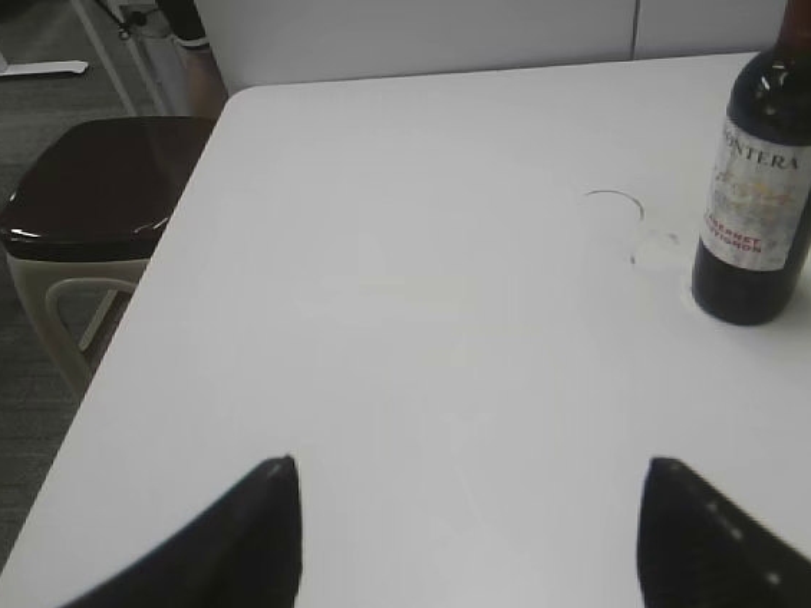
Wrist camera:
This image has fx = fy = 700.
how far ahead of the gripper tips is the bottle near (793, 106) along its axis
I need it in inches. 9.6
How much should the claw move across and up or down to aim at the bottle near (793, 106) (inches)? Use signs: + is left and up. (-6.0, 2.0)
